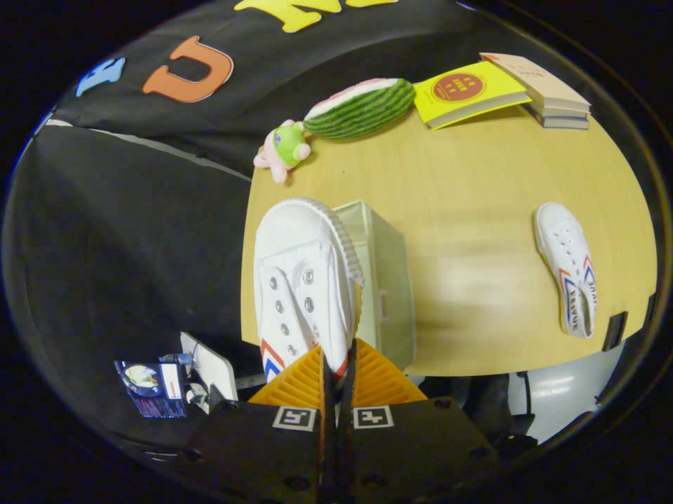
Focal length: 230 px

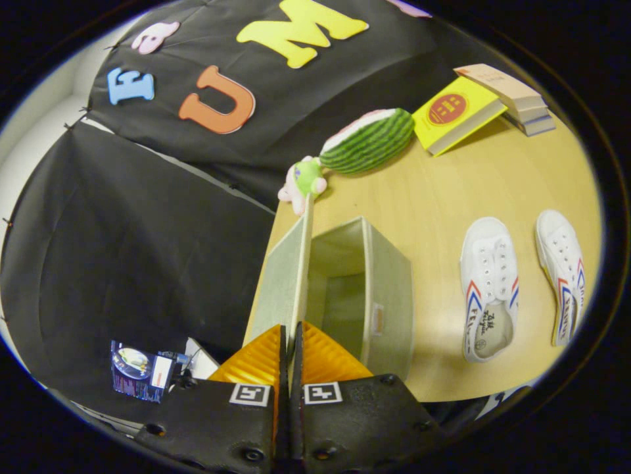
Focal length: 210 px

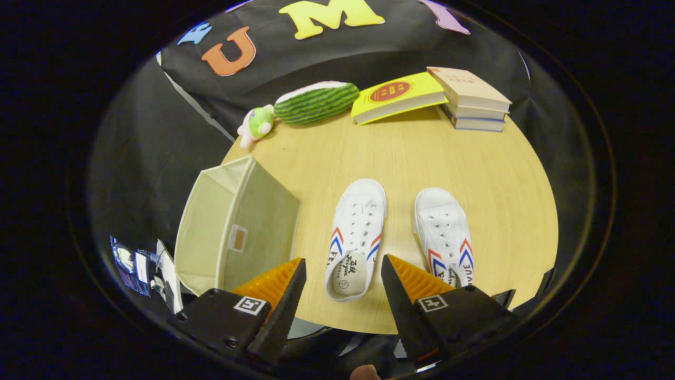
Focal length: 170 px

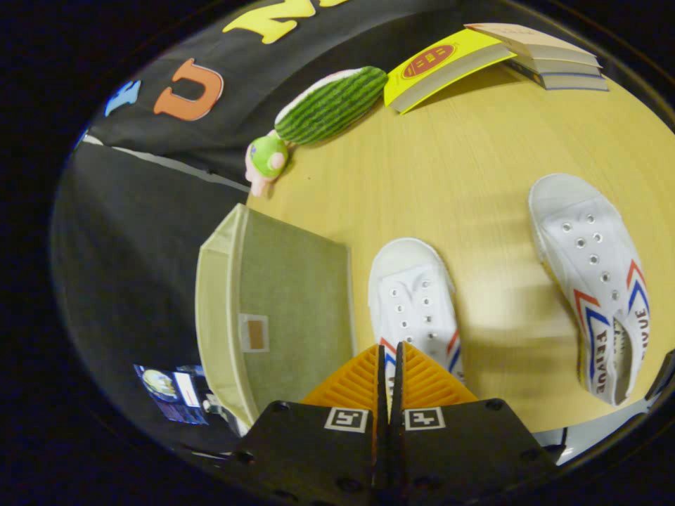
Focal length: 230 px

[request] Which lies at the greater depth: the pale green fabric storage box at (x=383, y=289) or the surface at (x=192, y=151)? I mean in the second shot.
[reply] the surface at (x=192, y=151)
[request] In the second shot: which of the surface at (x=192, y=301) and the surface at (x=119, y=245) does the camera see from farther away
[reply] the surface at (x=192, y=301)
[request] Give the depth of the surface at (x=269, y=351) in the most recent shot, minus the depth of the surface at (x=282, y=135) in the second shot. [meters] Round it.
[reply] -0.51 m
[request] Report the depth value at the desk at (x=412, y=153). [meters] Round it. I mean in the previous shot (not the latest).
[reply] approx. 0.36 m
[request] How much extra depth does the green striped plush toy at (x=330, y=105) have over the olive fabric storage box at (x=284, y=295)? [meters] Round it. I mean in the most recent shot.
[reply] approx. 0.14 m
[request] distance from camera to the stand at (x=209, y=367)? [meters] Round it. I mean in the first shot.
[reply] approx. 0.66 m
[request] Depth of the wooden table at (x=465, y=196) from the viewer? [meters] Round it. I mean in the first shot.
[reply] approx. 0.36 m
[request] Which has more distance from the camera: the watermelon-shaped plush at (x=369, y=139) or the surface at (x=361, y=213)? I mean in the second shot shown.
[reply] the surface at (x=361, y=213)
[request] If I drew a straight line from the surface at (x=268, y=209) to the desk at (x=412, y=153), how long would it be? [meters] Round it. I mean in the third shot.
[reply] approx. 0.33 m
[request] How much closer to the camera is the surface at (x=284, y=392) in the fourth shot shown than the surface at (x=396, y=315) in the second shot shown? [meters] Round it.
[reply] 0.08 m
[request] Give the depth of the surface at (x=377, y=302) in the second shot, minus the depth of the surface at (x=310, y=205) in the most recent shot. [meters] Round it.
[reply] -0.21 m
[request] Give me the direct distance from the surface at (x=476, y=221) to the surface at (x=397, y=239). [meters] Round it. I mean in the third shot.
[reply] approx. 0.16 m
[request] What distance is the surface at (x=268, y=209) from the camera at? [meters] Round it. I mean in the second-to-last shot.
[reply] approx. 0.28 m
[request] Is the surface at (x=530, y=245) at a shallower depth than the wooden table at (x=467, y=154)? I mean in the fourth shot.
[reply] yes
